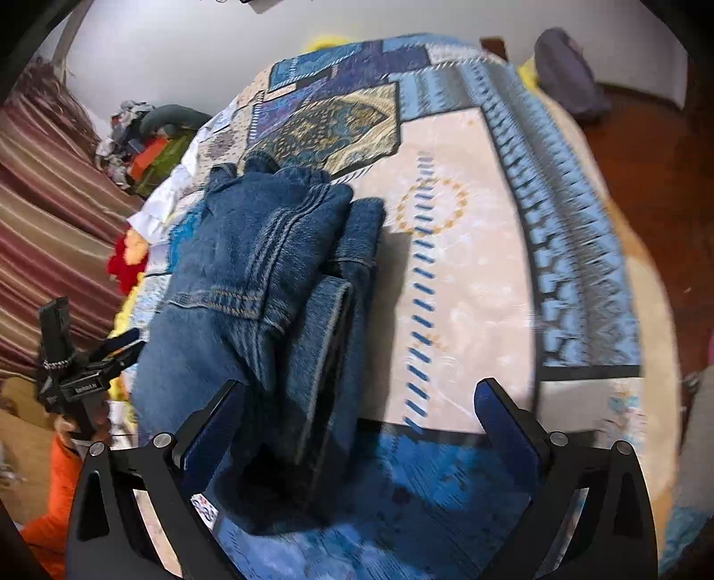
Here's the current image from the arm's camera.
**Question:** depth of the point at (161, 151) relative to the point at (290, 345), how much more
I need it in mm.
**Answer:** 1011

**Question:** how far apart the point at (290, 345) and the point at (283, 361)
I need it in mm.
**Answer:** 10

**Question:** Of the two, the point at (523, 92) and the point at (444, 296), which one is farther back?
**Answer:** point at (523, 92)

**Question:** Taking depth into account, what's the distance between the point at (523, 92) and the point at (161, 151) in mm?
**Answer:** 1834

